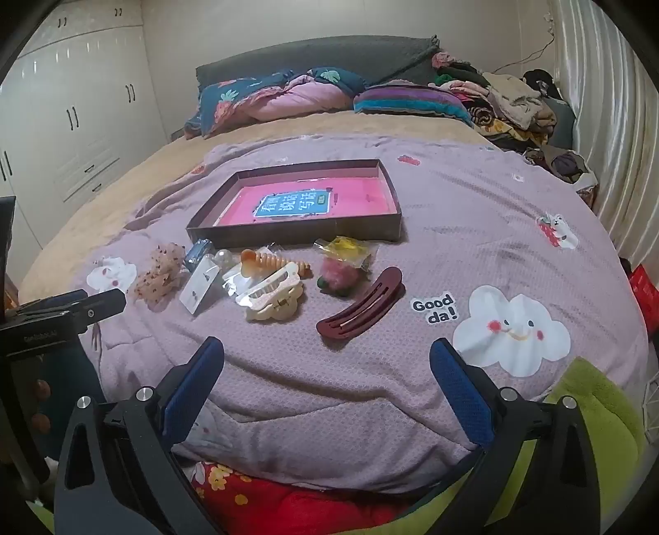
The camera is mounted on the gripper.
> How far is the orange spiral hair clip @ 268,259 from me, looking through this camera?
It's about 28.3 cm away.
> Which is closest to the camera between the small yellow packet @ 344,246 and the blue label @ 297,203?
The small yellow packet is closer to the camera.
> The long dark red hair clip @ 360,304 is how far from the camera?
It's about 25.0 cm away.
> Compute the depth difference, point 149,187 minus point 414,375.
That's about 50.1 cm.
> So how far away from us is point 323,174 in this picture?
Roughly 48.7 cm.
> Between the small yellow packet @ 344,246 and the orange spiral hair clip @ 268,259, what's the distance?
Roughly 8.7 cm.
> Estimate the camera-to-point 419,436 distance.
Approximately 17.4 cm.
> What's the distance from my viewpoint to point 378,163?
The camera is 46.6 cm from point 378,163.
